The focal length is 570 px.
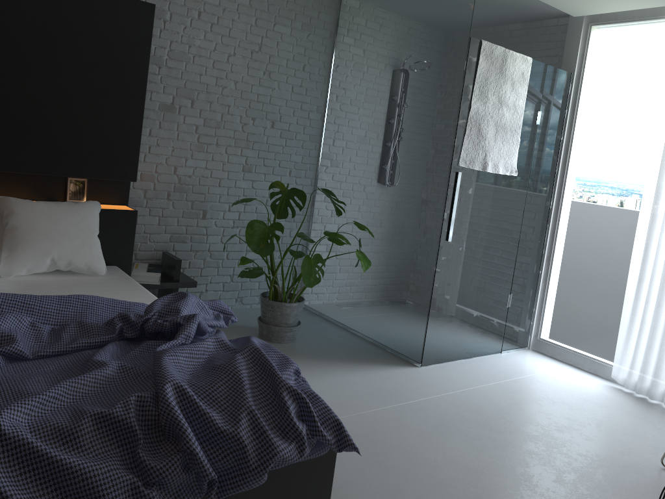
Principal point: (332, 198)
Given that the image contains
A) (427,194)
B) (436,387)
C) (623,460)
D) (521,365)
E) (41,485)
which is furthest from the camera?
(521,365)

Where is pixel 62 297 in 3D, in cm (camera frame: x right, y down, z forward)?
(-100, 37, 213)

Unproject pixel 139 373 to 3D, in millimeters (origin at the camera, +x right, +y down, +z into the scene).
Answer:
(-555, 505, 1649)

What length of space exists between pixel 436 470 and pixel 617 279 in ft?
7.32

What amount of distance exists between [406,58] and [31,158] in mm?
2439

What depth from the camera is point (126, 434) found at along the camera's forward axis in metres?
1.41

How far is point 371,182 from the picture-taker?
4157mm

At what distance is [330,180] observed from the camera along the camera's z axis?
4545 mm

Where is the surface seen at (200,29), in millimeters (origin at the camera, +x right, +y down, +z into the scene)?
(-903, -1158, 3938)

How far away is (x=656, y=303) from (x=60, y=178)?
12.4 feet

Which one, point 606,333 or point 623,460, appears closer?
point 623,460

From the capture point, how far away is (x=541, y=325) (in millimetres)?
4348

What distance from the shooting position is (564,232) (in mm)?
4299

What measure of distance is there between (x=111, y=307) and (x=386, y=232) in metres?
2.17

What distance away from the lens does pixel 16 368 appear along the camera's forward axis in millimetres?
1748

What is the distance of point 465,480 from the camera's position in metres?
2.40

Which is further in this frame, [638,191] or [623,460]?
[638,191]

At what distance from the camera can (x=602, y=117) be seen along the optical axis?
412 centimetres

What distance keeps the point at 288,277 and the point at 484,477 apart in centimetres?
251

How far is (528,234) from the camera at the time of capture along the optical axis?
419cm

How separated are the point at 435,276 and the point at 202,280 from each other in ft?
5.62

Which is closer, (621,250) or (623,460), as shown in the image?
(623,460)

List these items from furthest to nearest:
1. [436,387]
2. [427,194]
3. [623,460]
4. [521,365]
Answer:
1. [521,365]
2. [427,194]
3. [436,387]
4. [623,460]
